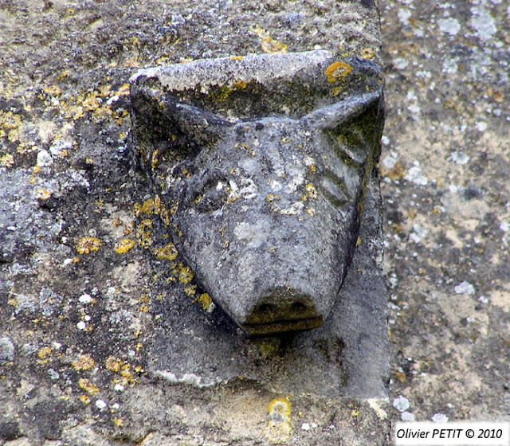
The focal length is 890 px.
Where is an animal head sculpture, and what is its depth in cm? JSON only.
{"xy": [263, 175], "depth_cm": 79.2}
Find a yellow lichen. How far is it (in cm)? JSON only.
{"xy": [279, 420], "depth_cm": 79.1}
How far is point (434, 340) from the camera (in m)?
1.020
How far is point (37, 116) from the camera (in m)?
0.908
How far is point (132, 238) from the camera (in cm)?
86.4
